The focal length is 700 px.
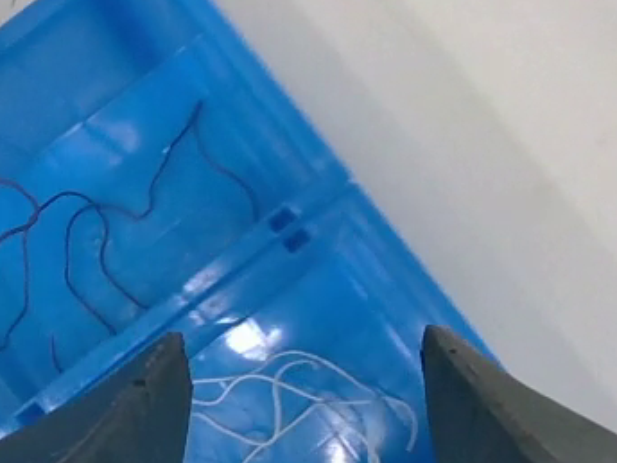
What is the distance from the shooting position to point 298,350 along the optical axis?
0.40m

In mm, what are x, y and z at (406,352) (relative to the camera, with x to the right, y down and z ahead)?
(56, 70, 399)

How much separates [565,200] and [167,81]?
24.7 centimetres

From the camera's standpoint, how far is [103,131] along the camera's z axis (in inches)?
16.43

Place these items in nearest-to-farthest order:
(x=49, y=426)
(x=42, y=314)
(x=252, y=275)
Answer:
(x=49, y=426) < (x=252, y=275) < (x=42, y=314)

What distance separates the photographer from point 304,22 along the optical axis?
16.91 inches

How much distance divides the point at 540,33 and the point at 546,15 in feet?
0.04

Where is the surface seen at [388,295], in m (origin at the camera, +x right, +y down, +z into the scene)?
(0.039, 0.032, 0.345)

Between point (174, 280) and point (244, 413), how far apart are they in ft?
0.28

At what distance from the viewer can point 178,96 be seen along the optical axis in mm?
420

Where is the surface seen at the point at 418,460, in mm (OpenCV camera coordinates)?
(63, 130, 392)

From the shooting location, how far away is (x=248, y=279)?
301 mm

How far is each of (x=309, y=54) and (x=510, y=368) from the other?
221 mm

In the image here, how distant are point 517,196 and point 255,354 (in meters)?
0.18

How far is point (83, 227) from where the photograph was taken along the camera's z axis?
1.350ft

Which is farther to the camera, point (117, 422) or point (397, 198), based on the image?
point (397, 198)

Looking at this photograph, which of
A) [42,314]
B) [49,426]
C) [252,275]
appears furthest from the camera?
[42,314]

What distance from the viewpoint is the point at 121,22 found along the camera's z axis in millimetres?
356

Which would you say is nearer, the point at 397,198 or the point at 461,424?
the point at 461,424

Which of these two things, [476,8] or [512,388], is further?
[476,8]

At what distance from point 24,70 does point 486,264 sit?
27.0 centimetres

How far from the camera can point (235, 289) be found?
0.987 feet

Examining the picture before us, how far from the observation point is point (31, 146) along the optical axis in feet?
1.32
